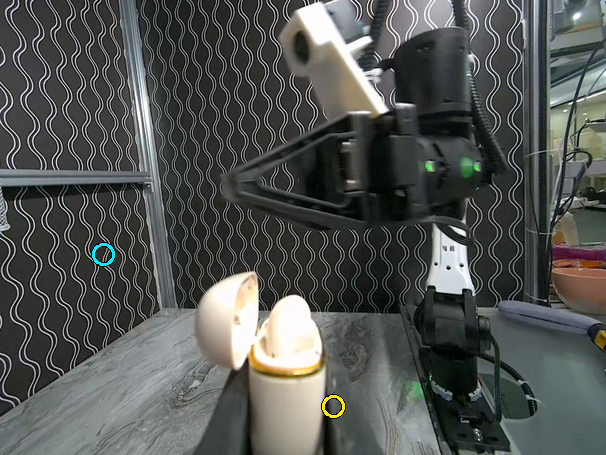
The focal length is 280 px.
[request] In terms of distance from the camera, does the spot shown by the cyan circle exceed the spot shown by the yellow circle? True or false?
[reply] true
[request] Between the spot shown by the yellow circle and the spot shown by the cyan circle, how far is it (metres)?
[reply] 0.844 metres
